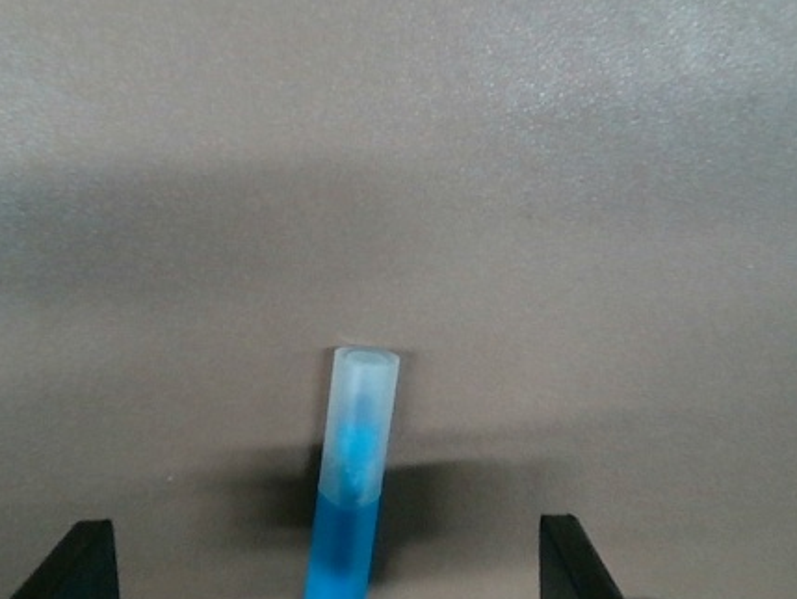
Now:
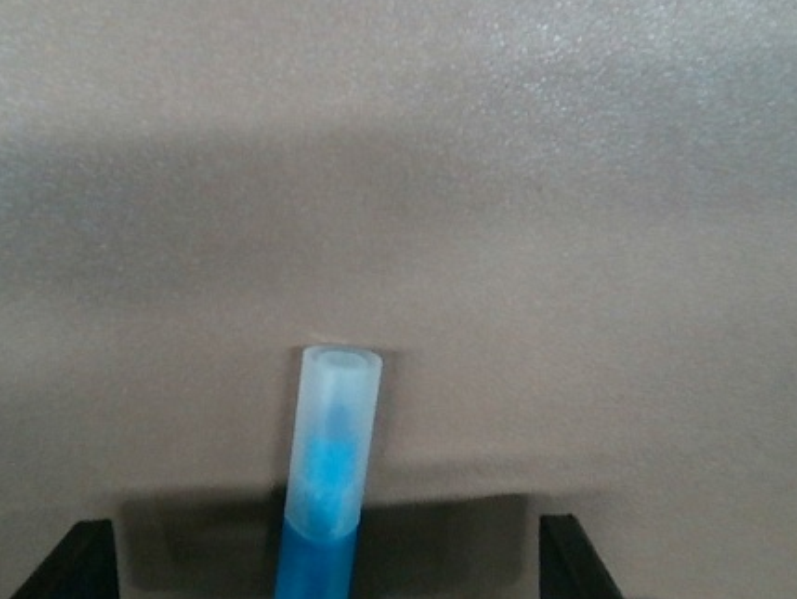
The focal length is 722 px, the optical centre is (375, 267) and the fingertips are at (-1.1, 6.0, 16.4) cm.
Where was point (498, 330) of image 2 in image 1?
[496, 333]
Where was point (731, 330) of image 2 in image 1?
[691, 333]
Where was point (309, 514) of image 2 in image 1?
[339, 485]
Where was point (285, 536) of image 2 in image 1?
[319, 503]
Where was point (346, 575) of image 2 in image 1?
[371, 535]
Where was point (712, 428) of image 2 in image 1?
[680, 416]
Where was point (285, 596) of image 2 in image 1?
[319, 552]
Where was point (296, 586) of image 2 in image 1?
[328, 545]
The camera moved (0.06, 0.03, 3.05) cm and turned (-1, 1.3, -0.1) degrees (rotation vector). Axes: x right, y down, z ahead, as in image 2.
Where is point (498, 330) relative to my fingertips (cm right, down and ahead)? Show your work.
In image 1: (496, 333)
Lens distortion: small
Without the rotation = (496, 333) rotated by (1, -1.3, 0.1) degrees = (479, 320)
Parallax in x = 479 − 498 = -19 px
Pixels from centre = 479 − 375 = 104 px
Depth = (focal length × move right − pixels from centre × move ahead) / parallax = (722 × 0.06 − 104 × 3.05) / (-19) = (43.32 − 317.2) / (-19) = -273.88 / (-19) = 14.4 cm
Right of the camera = (x − centre x) × depth / focal length = (498 − 375) × 14.4 / 722 = 2.5 cm
Down from the camera = (y − centre y) × depth / focal length = (330 − 267) × 14.4 / 722 = 1.3 cm
Offset = (right, down, depth) − fingertips = (2.5, 1.3, 14.4) − (-1.1, 6.0, 16.4) = (3.6, -4.7, -2.0) cm
Is that point where the fingertips would close? no
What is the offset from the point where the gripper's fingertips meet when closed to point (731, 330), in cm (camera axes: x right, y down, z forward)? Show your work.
In image 1: (691, 333)
Lens distortion: small
Without the rotation = (691, 333) rotated by (1, -1.3, 0.1) degrees = (671, 320)
Parallax in x = 671 − 731 = -60 px
Pixels from centre = 671 − 375 = 296 px
Depth = (focal length × move right − pixels from centre × move ahead) / parallax = (722 × 0.06 − 296 × 3.05) / (-60) = (43.32 − 902.8) / (-60) = -859.48 / (-60) = 14.3 cm
Right of the camera = (x − centre x) × depth / focal length = (731 − 375) × 14.3 / 722 = 7.1 cm
Down from the camera = (y − centre y) × depth / focal length = (330 − 267) × 14.3 / 722 = 1.2 cm
Offset = (right, down, depth) − fingertips = (7.1, 1.2, 14.3) − (-1.1, 6.0, 16.4) = (8.2, -4.8, -2.1) cm
Is that point where the fingertips would close? no
